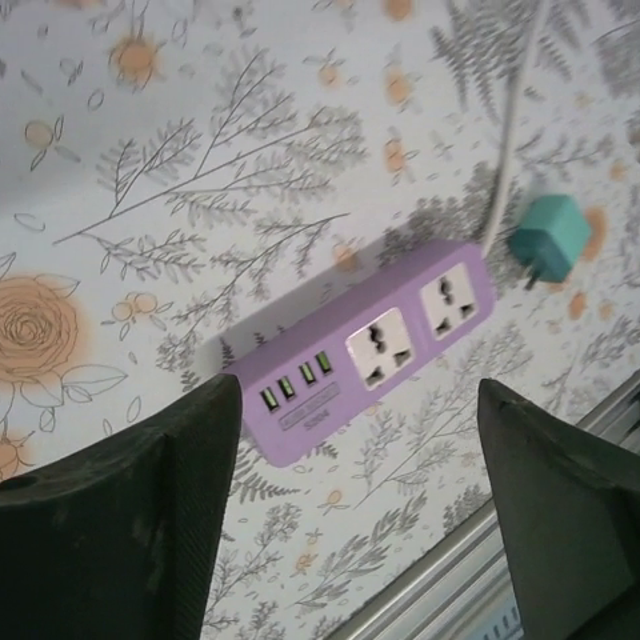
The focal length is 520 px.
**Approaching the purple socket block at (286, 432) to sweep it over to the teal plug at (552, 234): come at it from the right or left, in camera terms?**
left

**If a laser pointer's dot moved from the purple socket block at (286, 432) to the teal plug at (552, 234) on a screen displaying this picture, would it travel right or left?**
right

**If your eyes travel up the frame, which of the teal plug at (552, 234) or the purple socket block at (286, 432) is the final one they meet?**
the teal plug

